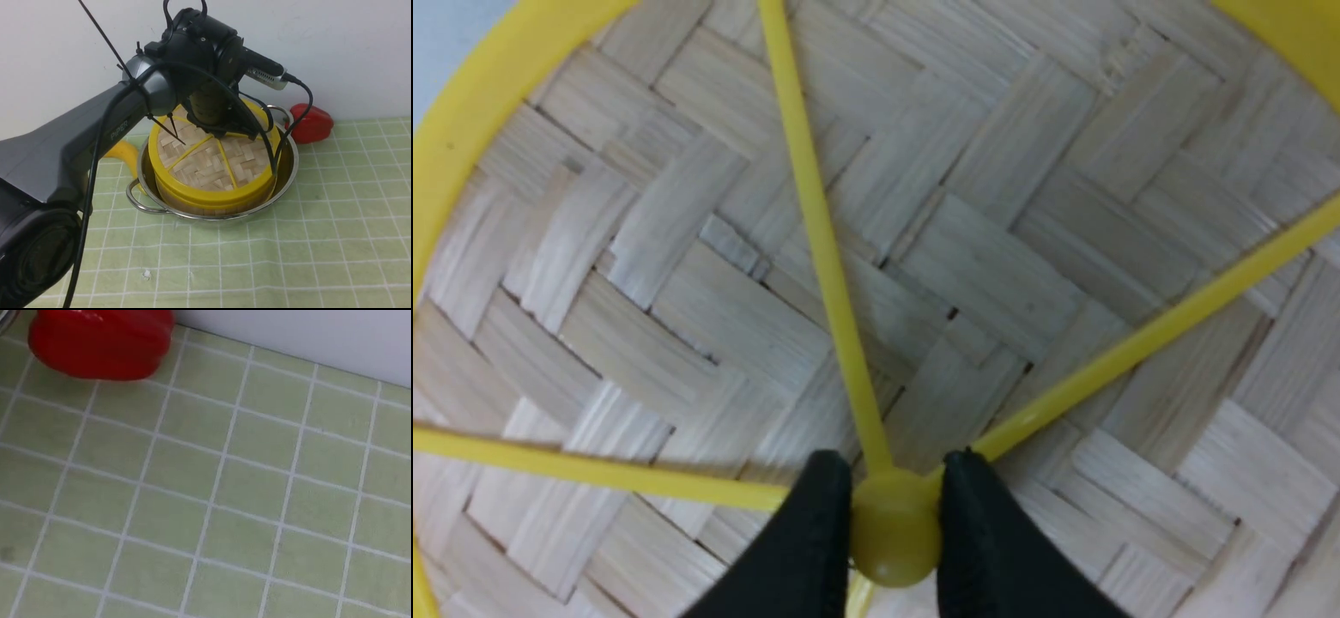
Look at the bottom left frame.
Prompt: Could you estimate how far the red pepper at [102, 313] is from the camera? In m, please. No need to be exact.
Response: 0.52

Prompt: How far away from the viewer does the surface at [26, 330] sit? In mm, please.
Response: 578

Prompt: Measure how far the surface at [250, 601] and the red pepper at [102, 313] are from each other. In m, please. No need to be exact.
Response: 0.20

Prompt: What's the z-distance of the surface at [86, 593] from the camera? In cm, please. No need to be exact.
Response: 49

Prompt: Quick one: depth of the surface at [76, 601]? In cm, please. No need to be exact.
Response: 49

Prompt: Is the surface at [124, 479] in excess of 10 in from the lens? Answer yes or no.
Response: Yes.

